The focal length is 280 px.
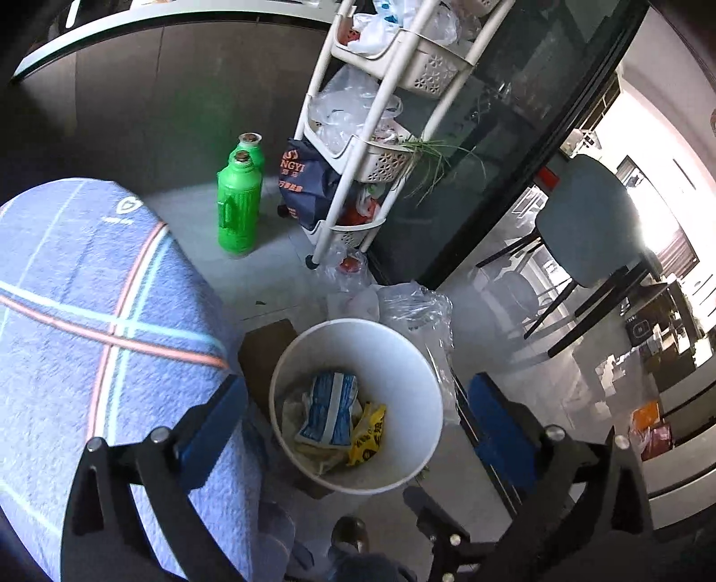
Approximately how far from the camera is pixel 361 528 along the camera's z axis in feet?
1.681

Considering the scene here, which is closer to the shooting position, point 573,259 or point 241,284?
point 241,284

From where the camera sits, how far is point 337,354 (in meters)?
0.365

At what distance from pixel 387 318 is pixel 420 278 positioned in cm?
17.6

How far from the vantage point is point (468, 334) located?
1.079 meters

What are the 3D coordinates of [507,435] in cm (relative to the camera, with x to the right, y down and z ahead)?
(4.8, 4.5, 7.2)

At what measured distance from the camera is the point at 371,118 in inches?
20.09

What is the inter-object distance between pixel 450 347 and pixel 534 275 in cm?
142.3

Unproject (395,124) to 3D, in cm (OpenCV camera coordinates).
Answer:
(10.4, -48.9, 66.6)

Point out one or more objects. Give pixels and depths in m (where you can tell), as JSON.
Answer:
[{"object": "blue striped cloth", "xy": [90, 322]}, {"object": "yellow wrapper", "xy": [369, 436], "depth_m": 0.374}, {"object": "white trash bin", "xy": [416, 358], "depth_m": 0.328}, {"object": "grey chair", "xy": [590, 224], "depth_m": 0.811}, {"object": "white basket rack", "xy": [372, 148], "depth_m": 0.585}]

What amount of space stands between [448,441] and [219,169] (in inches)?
51.13

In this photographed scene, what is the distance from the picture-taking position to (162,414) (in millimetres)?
120

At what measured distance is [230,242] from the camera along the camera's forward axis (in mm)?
813

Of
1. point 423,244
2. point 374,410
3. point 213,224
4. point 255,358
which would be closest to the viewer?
point 374,410

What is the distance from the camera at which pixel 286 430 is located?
14.19 inches

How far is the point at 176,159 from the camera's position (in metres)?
0.751

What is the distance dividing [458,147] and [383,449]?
680mm

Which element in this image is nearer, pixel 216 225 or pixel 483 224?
pixel 483 224
